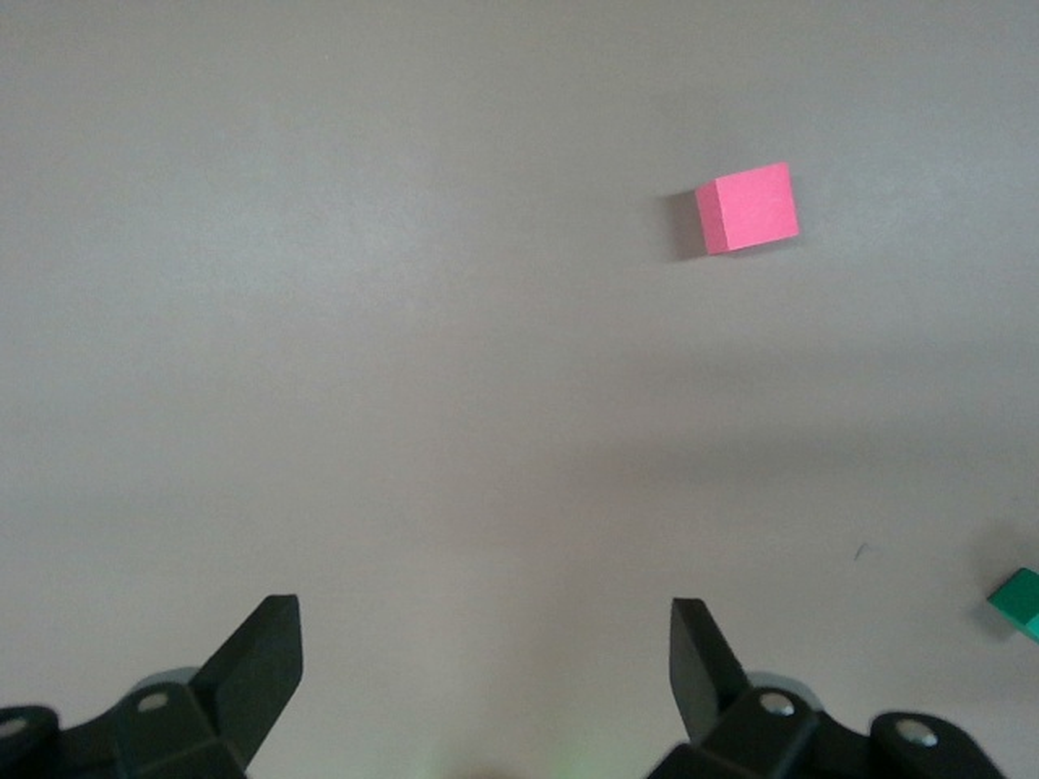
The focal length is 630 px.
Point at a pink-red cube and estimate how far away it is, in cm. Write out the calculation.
Pixel: (749, 210)
Edge pixels: (701, 219), (793, 198)
Apparent size = sqrt((793 - 701)**2 + (219 - 198)**2) = 94 px
Actual size ~ 7.5 cm
Distance from the camera = focal length * actual size / apparent size = 630 * 7.5 / 94 = 50.3 cm
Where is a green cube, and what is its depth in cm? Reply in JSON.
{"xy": [1015, 599], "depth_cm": 60.9}
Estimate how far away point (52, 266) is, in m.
0.573
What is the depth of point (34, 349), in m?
0.587
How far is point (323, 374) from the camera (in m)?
0.591
